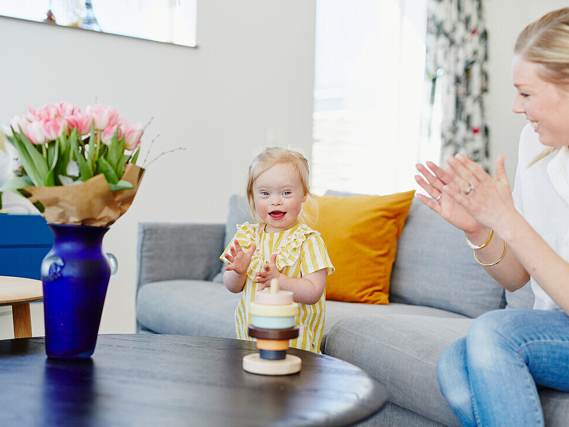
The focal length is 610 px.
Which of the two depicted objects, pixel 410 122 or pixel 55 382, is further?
pixel 410 122

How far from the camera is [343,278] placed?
2138mm

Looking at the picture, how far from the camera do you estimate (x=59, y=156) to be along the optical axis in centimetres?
97

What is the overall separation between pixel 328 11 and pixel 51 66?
6.73 feet

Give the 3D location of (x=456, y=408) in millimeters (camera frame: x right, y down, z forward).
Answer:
(324, 367, 1147)

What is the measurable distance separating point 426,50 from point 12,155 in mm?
2971

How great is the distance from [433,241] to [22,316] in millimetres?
1350

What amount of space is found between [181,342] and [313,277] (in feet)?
1.30

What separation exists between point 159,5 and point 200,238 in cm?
139

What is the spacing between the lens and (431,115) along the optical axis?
4.34m

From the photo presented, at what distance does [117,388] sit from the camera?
890 mm

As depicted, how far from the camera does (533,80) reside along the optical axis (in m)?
1.13

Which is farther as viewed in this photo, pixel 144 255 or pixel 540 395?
pixel 144 255

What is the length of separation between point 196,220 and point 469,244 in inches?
89.0

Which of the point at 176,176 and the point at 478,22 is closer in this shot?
the point at 176,176

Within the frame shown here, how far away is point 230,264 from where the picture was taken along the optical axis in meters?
1.34

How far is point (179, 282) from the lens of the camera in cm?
251

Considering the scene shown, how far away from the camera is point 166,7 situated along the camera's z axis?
3273mm

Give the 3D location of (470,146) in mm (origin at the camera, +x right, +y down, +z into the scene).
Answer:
(1324, -477, 4350)

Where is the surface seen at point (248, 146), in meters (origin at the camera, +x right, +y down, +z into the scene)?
(-0.21, -0.39, 3.54)

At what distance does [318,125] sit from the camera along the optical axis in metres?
4.28

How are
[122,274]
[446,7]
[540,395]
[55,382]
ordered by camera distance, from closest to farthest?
[55,382], [540,395], [122,274], [446,7]

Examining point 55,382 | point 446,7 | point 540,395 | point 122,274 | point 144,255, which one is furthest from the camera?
point 446,7
